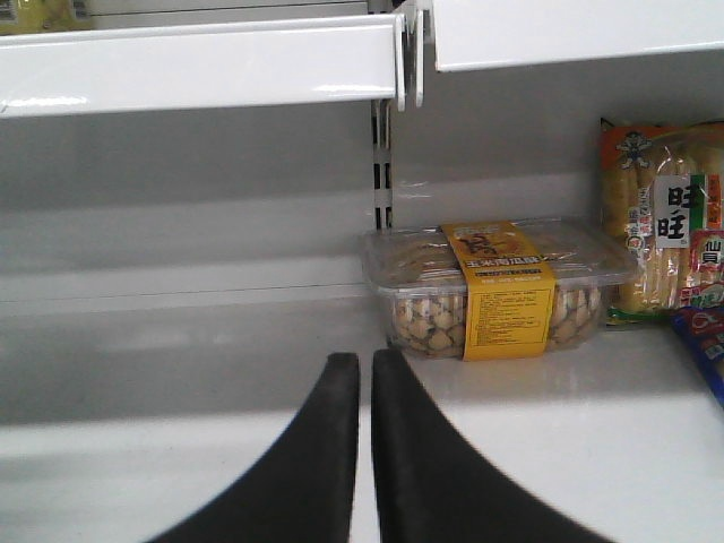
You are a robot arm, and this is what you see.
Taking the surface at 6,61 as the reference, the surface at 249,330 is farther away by 37.1 cm.
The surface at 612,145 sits 56.0 cm from the camera.
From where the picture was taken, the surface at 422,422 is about 8.6 cm away.
